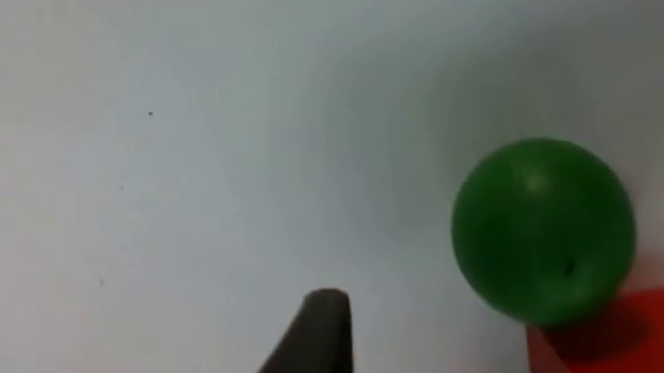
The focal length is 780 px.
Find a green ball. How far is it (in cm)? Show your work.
Pixel: (544, 230)
Endpoints: (459, 188), (627, 272)
Apparent size = √((627 - 459)² + (272 - 188)²) = 188 px
Real size ≈ 4.4 cm
Distance = focal length · real size / apparent size = 780 · 4.4 / 188 = 18.3 cm
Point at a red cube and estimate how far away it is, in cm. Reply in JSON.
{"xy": [658, 359], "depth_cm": 18.3}
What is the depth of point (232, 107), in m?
0.209
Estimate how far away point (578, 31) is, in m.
0.216
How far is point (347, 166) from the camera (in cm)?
21.4
